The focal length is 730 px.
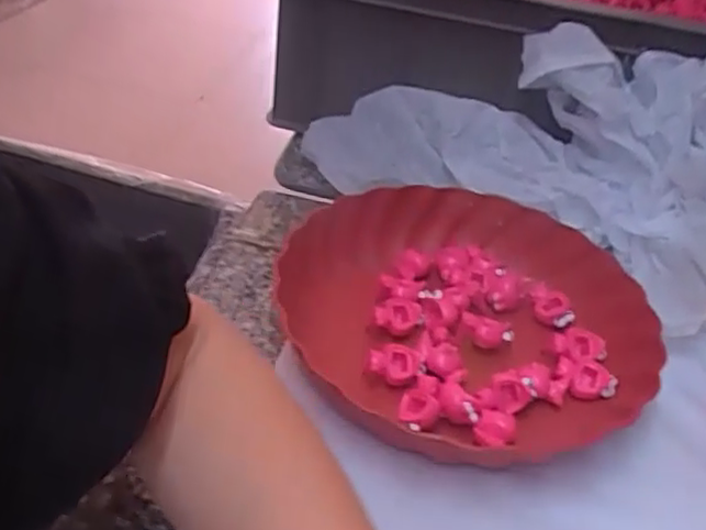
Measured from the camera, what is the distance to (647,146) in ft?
1.835

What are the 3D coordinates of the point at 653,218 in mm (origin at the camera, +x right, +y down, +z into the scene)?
(225, -35, 557)

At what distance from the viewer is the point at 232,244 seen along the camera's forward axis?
0.594 meters

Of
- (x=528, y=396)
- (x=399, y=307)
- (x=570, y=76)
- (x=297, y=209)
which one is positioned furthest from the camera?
(x=297, y=209)

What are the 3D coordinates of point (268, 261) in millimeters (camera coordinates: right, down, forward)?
(-67, -3, 573)

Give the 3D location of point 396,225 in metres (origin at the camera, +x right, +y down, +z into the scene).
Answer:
(0.034, -0.031, 0.577)

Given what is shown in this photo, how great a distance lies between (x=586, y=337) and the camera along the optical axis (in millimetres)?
494

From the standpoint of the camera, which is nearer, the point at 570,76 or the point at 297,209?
the point at 570,76

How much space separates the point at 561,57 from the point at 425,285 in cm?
21.0

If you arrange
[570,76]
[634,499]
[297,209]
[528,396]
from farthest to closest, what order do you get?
[297,209], [570,76], [528,396], [634,499]

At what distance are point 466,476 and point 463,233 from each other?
8.78 inches

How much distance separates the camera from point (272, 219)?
0.616m

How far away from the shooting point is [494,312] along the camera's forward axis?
53.1 cm

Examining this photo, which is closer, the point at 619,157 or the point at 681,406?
the point at 681,406

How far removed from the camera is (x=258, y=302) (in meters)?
0.530

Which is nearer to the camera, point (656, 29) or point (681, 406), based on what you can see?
point (681, 406)

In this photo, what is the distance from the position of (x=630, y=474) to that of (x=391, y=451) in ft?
0.453

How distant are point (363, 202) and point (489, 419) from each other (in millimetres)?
209

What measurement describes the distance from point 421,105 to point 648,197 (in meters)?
0.196

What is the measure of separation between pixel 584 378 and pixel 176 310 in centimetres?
28.4

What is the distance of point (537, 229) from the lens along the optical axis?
1.866 feet

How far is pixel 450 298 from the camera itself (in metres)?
0.513

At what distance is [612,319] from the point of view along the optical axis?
506mm
